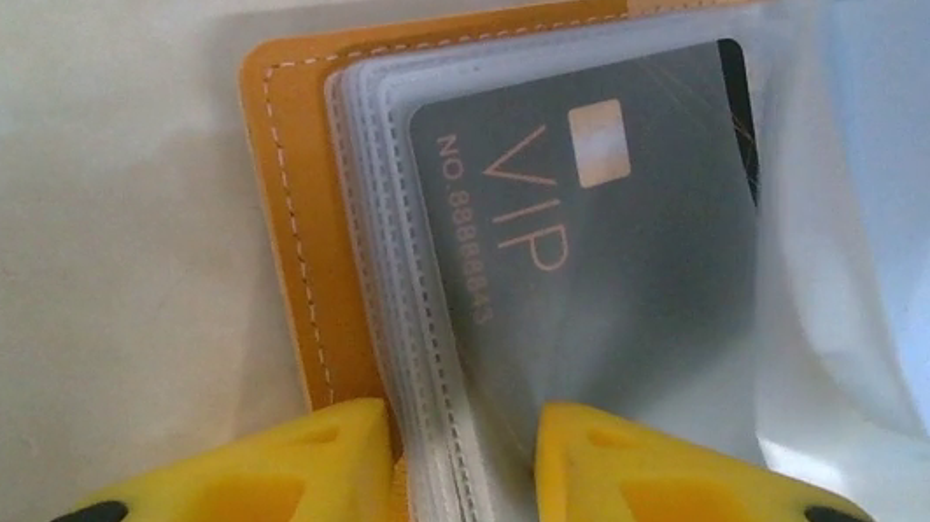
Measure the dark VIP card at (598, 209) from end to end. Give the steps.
True size ≈ 4.7 cm
Edge pixels: (570, 74), (638, 394)
Size in pixels = √((638 − 570)² + (394 − 74)²) = 327 px
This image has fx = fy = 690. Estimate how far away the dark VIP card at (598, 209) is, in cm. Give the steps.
Distance from the camera = focal length × true size / size in pixels = 690 × 4.7 / 327 = 9.9 cm
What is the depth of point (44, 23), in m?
0.084
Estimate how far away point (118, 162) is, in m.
0.087
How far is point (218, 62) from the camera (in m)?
0.091
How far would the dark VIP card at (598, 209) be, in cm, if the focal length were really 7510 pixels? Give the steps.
Distance from the camera = focal length × true size / size in pixels = 7510 × 4.7 / 327 = 107.9 cm
